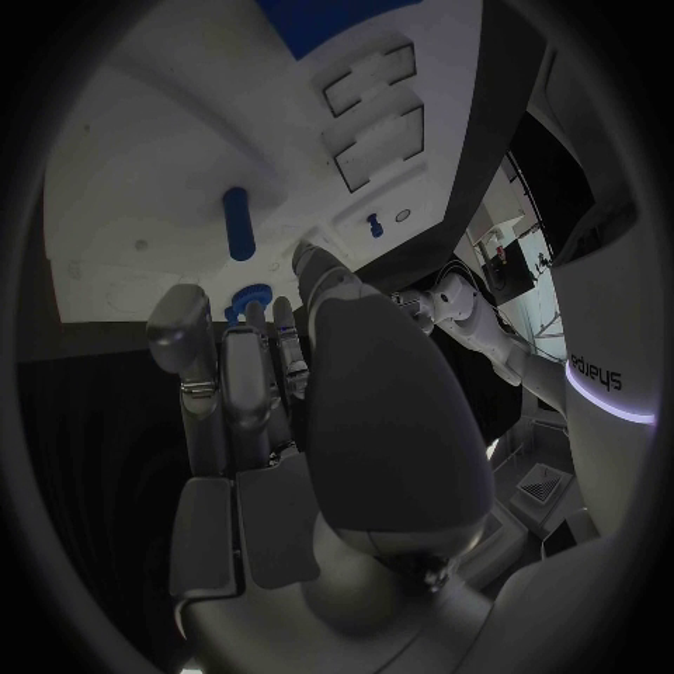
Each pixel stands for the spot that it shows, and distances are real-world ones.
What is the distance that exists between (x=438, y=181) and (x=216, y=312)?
0.319 m

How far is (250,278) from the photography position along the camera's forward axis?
0.211m

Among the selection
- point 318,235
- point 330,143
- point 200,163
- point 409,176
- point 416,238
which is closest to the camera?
point 200,163

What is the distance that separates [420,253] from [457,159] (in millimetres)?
258

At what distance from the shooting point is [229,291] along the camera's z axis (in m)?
0.213

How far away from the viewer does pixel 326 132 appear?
0.097 metres

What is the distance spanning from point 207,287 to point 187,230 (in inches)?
3.59

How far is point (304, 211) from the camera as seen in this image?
0.159 meters

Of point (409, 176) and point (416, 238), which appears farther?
point (416, 238)

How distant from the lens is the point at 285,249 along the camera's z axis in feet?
0.644

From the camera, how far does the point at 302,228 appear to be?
0.587 ft

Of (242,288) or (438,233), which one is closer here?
(242,288)

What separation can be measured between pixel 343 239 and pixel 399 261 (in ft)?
0.704

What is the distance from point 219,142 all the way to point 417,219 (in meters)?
0.257

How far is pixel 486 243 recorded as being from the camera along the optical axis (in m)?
1.195

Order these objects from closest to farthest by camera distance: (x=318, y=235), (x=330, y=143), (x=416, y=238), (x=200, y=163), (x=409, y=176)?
(x=200, y=163) → (x=330, y=143) → (x=409, y=176) → (x=318, y=235) → (x=416, y=238)

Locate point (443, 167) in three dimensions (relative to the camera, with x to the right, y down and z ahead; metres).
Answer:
(0.118, -0.145, 0.152)

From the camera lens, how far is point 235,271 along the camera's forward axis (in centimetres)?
18.3

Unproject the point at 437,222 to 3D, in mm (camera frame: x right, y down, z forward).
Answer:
(180, -157, 274)

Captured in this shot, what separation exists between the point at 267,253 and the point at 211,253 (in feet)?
0.215

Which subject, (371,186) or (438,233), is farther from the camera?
(438,233)

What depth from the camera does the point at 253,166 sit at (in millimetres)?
89

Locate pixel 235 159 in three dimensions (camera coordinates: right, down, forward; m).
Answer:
(-0.053, -0.078, 0.079)
